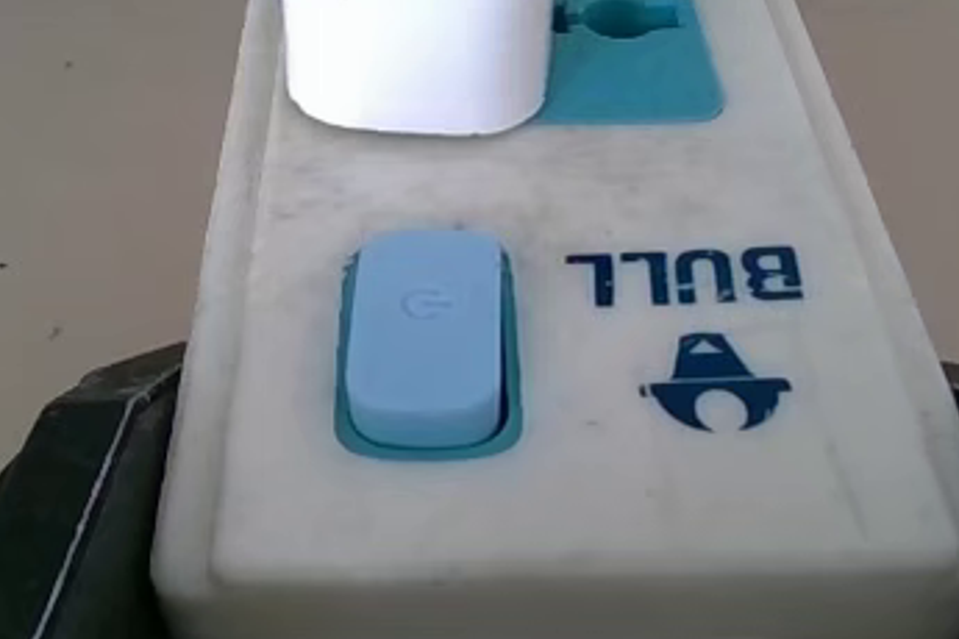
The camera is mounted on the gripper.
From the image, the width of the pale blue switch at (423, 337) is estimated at 1.2 cm.
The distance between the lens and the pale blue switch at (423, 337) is 7.8 cm.
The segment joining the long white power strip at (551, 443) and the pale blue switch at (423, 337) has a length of 1.2 cm.
